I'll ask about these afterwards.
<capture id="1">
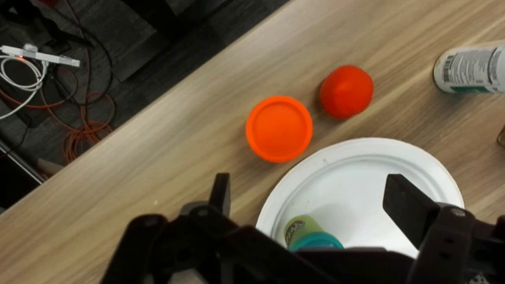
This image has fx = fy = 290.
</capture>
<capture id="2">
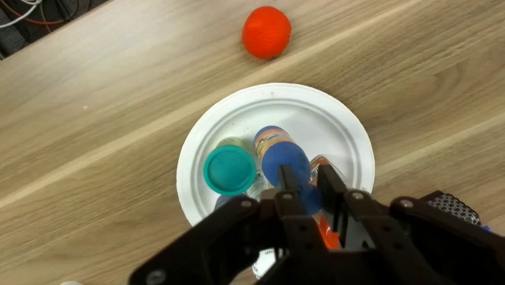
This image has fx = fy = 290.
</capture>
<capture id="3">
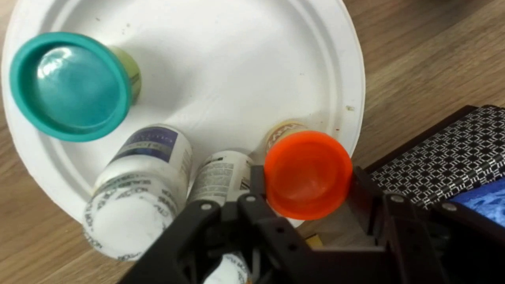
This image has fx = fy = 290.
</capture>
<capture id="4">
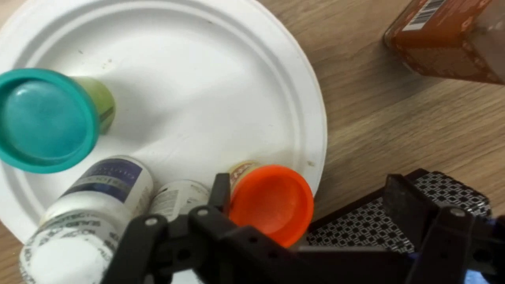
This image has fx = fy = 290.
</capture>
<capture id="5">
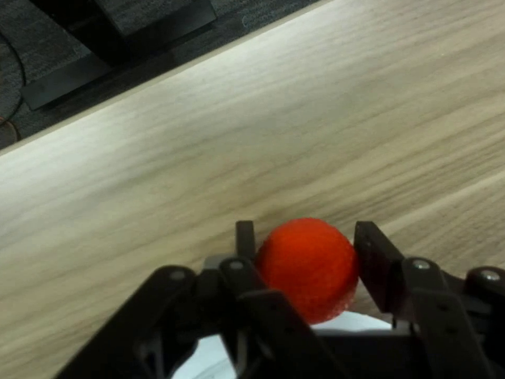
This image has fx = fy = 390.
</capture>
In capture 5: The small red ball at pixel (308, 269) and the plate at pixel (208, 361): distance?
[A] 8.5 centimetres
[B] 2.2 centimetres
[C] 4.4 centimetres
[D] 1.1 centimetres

A

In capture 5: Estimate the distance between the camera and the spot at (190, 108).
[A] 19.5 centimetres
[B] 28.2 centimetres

A

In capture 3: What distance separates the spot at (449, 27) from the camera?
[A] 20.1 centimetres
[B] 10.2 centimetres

A

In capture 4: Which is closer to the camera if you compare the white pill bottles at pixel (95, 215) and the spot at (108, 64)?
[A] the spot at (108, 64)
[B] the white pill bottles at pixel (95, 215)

B

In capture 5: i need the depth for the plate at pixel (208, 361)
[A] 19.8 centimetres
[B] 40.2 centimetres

A

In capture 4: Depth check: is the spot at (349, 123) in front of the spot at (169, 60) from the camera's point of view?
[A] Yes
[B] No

B

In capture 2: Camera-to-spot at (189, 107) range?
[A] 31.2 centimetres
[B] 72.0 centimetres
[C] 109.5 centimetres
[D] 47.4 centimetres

A

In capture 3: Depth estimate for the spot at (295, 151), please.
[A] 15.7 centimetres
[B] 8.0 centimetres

A

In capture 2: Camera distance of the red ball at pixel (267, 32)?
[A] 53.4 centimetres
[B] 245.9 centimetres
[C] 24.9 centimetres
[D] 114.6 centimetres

C

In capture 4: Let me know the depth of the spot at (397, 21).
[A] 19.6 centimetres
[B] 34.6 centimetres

A

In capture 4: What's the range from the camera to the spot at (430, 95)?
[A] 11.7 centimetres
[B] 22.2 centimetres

B

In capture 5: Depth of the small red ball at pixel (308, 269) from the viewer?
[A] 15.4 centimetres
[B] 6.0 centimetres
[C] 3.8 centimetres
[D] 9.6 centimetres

A

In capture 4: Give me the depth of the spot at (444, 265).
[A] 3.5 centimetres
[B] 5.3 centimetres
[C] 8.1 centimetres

C

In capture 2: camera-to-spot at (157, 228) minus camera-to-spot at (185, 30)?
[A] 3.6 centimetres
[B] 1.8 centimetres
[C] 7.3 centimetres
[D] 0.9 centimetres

C

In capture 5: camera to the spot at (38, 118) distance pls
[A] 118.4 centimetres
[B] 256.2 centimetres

A

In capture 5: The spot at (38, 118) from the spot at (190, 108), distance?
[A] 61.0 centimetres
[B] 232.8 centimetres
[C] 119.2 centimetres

C

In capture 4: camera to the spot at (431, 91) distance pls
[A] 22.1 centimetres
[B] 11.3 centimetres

A

